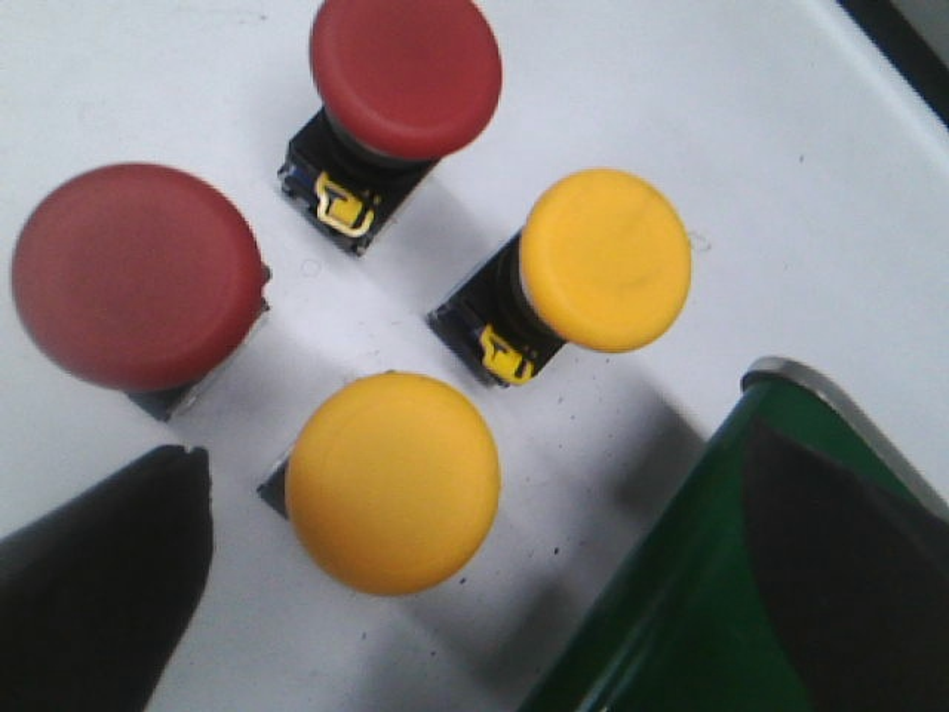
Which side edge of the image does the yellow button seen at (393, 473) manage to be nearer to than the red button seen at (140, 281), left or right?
right
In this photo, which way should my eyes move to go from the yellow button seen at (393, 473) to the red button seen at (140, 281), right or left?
left
